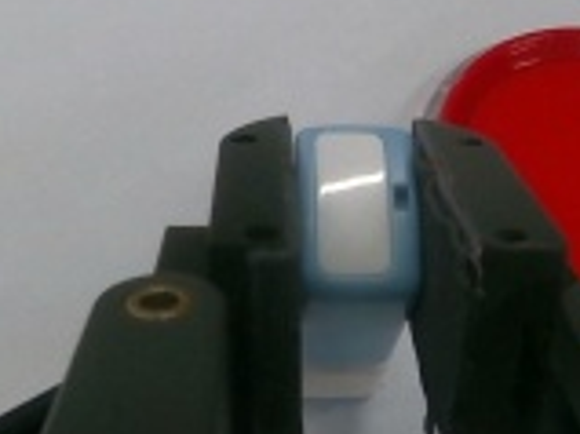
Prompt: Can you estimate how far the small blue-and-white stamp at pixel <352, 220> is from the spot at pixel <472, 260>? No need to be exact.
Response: 0.02 m

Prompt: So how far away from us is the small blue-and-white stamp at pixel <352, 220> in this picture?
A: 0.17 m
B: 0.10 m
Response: B: 0.10 m

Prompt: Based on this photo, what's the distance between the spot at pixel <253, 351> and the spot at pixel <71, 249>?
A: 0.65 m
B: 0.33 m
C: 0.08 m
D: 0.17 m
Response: C: 0.08 m

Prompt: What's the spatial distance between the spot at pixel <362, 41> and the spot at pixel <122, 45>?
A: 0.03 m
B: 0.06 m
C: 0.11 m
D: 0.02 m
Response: B: 0.06 m

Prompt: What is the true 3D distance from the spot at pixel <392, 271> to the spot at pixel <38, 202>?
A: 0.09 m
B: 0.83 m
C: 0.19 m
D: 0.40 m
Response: A: 0.09 m

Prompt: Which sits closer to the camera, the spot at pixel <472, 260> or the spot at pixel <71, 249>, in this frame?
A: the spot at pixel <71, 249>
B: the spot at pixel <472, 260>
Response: B: the spot at pixel <472, 260>

